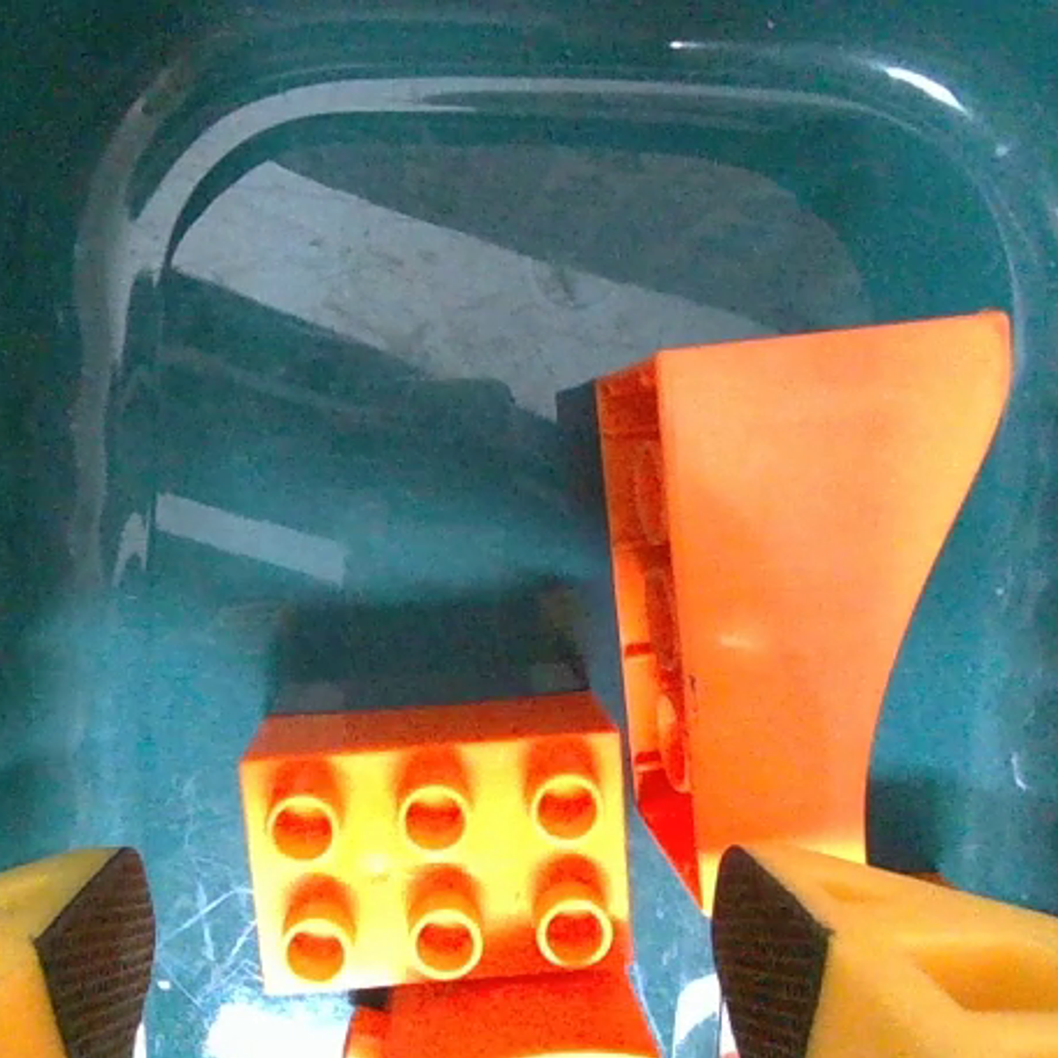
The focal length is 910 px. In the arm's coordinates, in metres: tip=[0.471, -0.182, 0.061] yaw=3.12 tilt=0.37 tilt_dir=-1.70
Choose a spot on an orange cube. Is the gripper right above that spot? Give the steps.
Orange cube: pixel (435, 845)
Going straight down, the gripper lands at: (424, 829)
Gap right in the picture ≈ 0.001 m
Gap up in the picture ≈ -0.002 m
Picture right, in the arm's axes = (cos(yaw), sin(yaw)) = (cos(3.12), sin(3.12)) = (-1.000, 0.022)
Picture up, in the arm's axes = (-sin(yaw), cos(yaw)) = (-0.022, -1.000)
Move = gap right · picture right + gap up · picture up = 0.001 · (-1.000, 0.022) + (-0.002) · (-0.022, -1.000) = (-0.001, 0.002) m
Target = tip + move = (0.471, -0.182) + (-0.001, 0.002) = (0.470, -0.180) m
Distance to move = √((-0.001)² + 0.002²) = 0.002 m
Lined up (within 0.02 m)? 0.002 < 0.02, so yes
